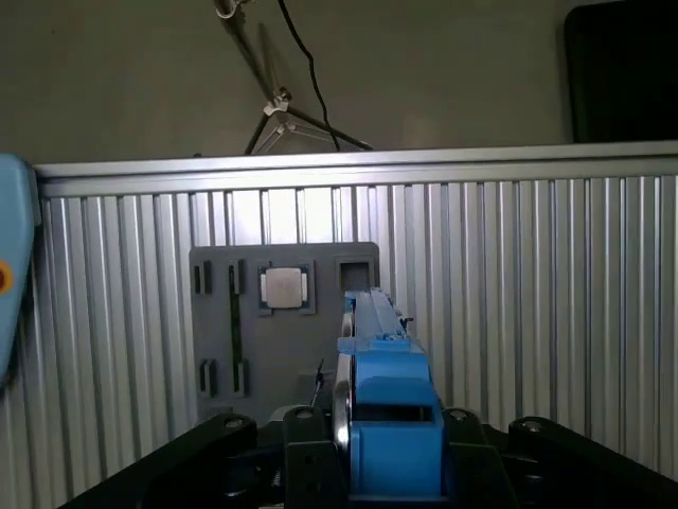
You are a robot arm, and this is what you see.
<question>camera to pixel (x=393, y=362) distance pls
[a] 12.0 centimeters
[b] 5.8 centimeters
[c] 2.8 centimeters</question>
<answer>[a] 12.0 centimeters</answer>
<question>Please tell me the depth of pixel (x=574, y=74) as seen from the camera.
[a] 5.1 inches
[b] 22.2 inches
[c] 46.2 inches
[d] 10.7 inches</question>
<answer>[c] 46.2 inches</answer>
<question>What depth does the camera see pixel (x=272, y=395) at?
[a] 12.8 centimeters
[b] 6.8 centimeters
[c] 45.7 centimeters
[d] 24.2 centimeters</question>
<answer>[c] 45.7 centimeters</answer>
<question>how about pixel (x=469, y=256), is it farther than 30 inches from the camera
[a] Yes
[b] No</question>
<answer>[b] No</answer>
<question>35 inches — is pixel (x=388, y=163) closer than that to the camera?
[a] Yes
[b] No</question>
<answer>[a] Yes</answer>
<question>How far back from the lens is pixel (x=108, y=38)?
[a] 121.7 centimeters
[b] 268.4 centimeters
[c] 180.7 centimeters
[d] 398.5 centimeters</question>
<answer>[a] 121.7 centimeters</answer>
